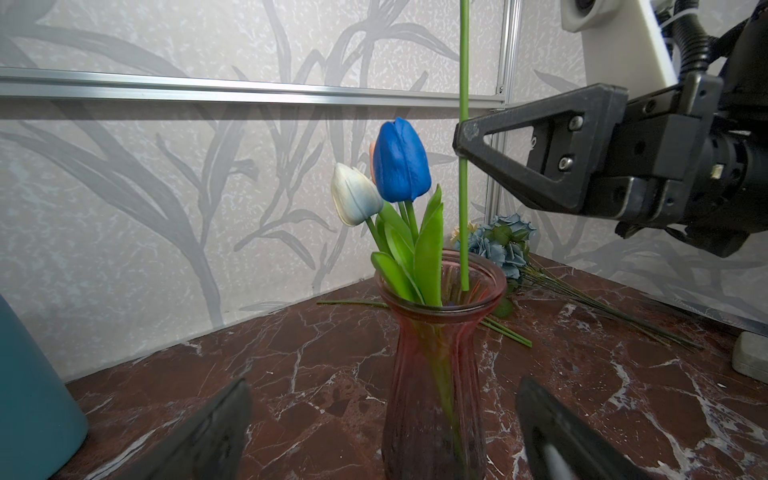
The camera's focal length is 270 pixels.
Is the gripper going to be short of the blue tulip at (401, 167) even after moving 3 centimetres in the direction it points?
yes

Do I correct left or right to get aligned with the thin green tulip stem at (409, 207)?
right

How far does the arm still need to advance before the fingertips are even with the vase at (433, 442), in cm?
~6.5 centimetres

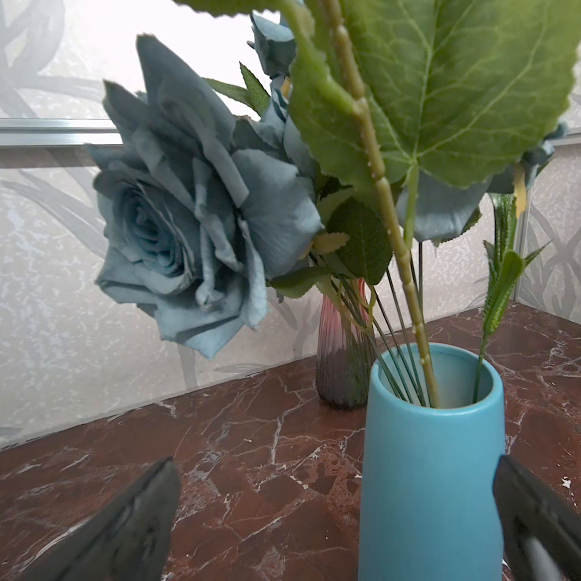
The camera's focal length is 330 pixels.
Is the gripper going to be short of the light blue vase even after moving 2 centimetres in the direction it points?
yes

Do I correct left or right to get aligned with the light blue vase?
right

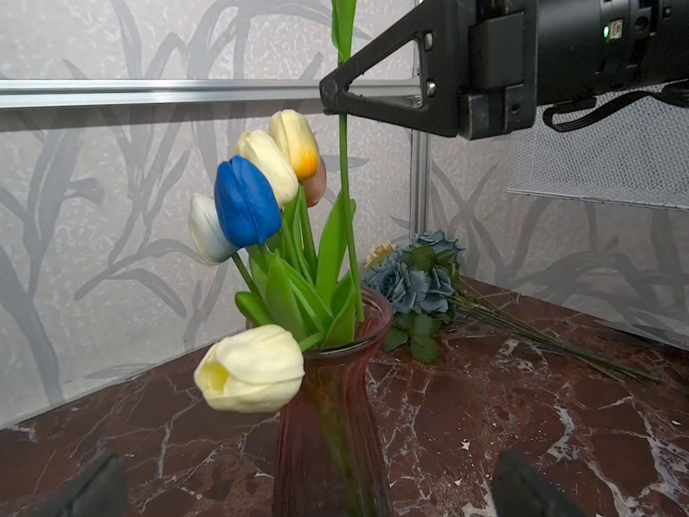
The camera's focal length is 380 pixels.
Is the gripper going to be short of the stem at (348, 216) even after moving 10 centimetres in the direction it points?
yes

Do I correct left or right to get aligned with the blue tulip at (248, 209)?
left

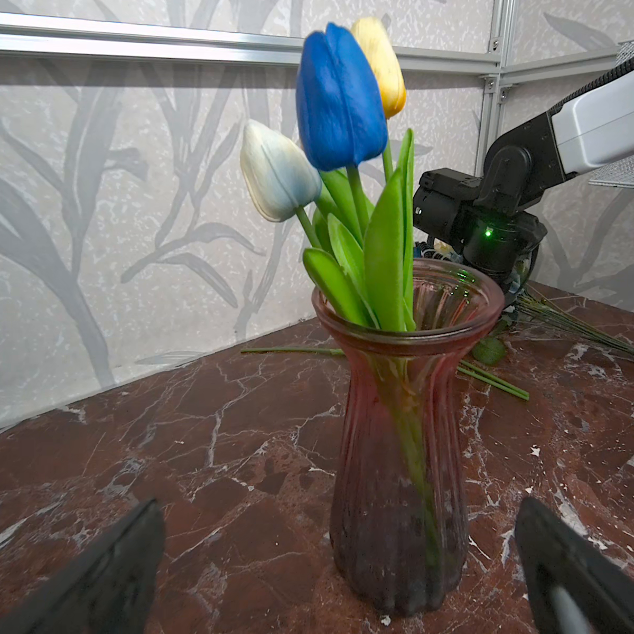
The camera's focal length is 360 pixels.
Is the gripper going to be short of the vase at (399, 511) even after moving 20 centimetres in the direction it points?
no

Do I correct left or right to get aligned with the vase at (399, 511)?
right

